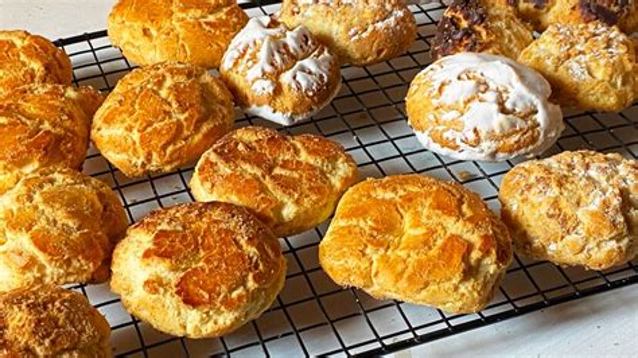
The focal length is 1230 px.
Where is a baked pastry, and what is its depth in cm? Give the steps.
Pixel: (417, 244)
Endpoints: (329, 228), (510, 260)
Size in pixels = sqrt((510 - 329)^2 + (260 - 228)^2) = 184 px
Physical size ≈ 7.2 cm
Depth = focal length * physical size / size in pixels = 1230 * 7.2 / 184 = 48.1 cm
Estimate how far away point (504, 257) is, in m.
0.483
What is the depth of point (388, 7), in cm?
60.6
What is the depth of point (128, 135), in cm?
53.1
